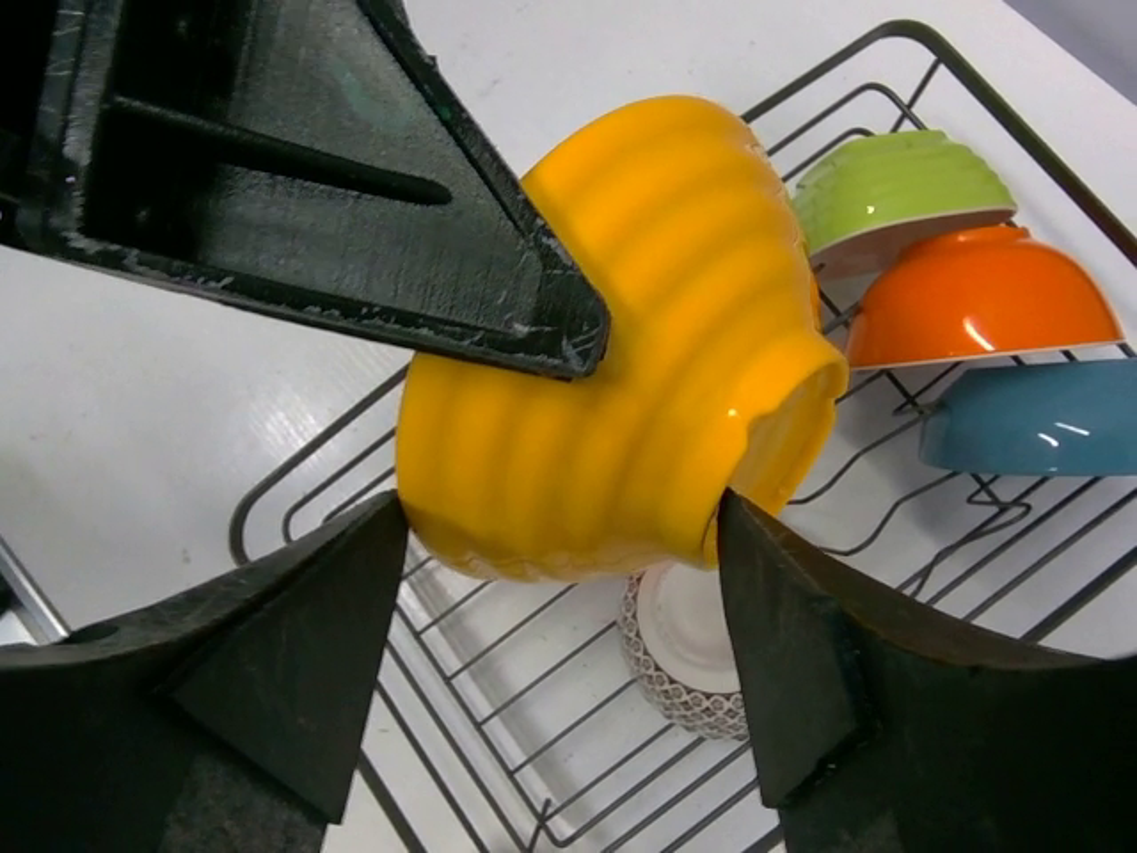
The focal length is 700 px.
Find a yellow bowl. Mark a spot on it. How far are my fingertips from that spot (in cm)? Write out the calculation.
Where the fingertips would meet: pixel (556, 509), depth ~ 14.9 cm
Yellow bowl: pixel (535, 478), depth ~ 13.2 cm
Forward = object depth - fingertip depth = 13.2 - 14.9 = -1.7 cm
Right of the fingertips ~ -0.3 cm
Down from the fingertips ~ -0.8 cm
Straight-line distance = sqrt(forward**2 + right**2 + down**2) = sqrt((-1.7)**2 + (-0.3)**2 + (-0.8)**2) = 1.9 cm
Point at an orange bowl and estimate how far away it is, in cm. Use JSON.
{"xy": [981, 292], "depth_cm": 29.7}
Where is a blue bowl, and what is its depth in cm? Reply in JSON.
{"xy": [1036, 418], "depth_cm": 28.9}
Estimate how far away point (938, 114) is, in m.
0.429
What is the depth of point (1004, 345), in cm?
28.3
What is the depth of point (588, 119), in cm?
44.8
